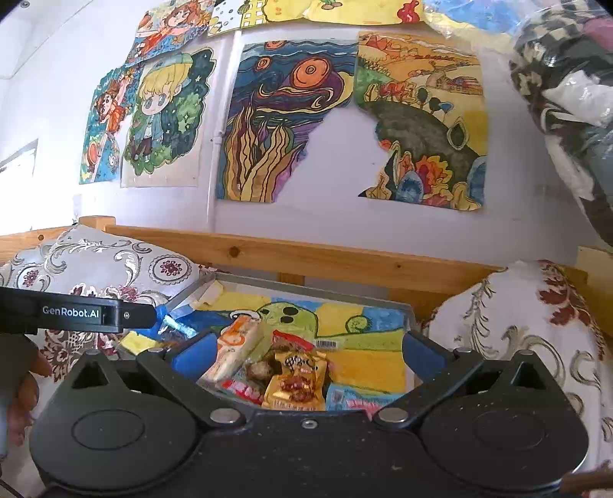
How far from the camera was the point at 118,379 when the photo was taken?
0.06 meters

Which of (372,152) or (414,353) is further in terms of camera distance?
(372,152)

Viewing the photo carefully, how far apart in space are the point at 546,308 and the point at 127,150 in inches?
35.35

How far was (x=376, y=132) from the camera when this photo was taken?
47.9 cm

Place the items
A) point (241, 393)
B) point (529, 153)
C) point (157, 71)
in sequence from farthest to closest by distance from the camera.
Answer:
point (157, 71)
point (529, 153)
point (241, 393)

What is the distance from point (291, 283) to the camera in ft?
1.62

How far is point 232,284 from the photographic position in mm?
502

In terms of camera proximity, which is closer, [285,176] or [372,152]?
[372,152]

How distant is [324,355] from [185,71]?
0.69m

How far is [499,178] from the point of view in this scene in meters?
0.44

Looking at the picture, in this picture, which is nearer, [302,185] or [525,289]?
[525,289]

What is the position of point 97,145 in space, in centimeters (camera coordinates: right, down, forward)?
(-63.6, -35.4, 62.6)

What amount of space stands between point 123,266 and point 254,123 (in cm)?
36.8

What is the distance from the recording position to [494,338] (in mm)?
277

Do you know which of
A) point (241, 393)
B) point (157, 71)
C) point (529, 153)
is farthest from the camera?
point (157, 71)

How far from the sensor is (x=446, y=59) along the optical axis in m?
0.42

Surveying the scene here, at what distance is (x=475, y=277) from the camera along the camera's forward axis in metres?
0.41

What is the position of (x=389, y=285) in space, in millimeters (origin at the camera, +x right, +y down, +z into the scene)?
(129, 35, 453)

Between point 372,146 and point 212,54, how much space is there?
1.457 ft

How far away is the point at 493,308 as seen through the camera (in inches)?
11.90

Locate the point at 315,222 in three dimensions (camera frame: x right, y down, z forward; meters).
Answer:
(0.010, -0.079, 0.534)

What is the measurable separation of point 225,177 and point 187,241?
0.497ft

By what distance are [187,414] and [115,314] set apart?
0.454 ft
